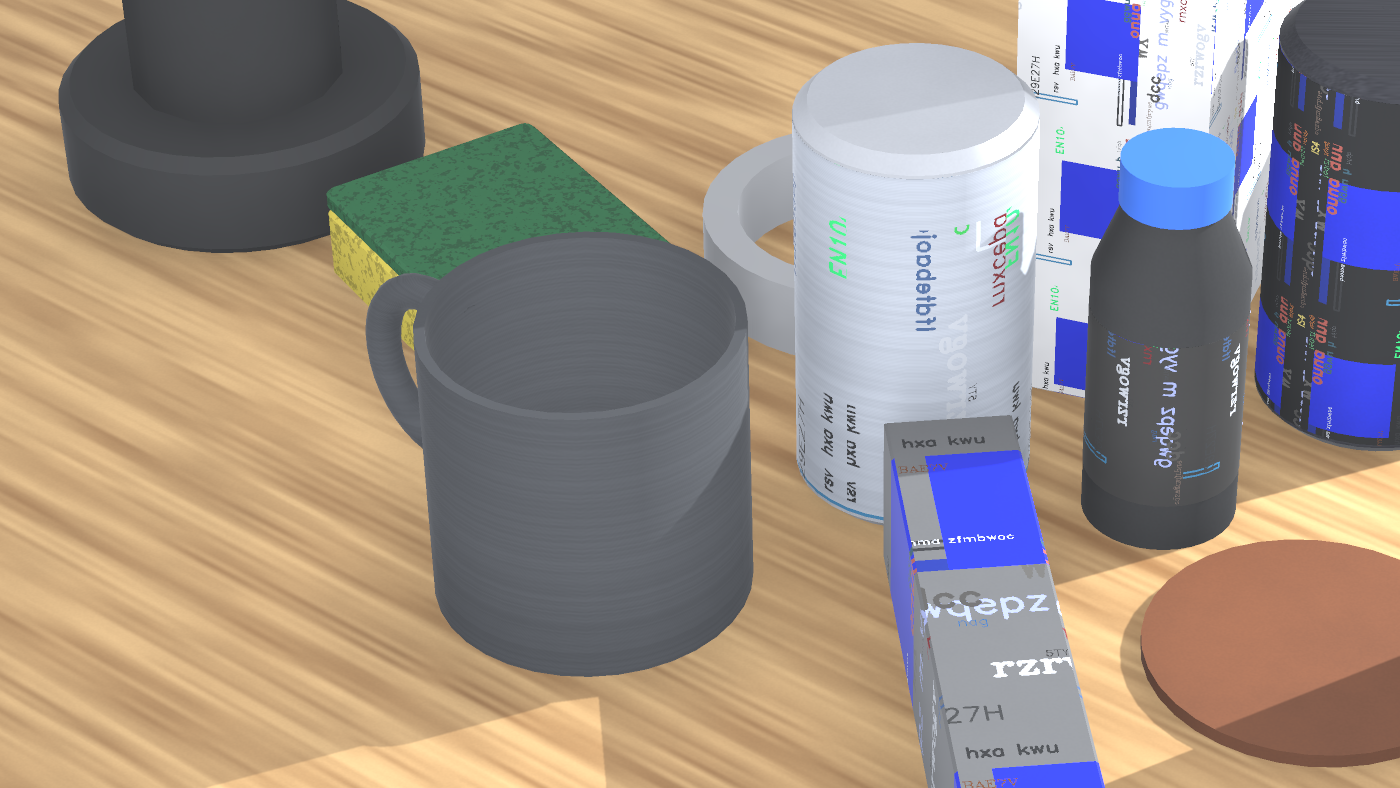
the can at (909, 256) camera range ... 0.974m.
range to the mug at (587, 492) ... 0.947m.
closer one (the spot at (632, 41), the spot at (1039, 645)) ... The spot at (1039, 645).
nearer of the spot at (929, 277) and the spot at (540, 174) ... The spot at (929, 277).
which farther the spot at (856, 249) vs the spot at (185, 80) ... The spot at (185, 80).
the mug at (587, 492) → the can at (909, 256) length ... 0.107m.
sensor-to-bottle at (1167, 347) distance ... 0.982m.
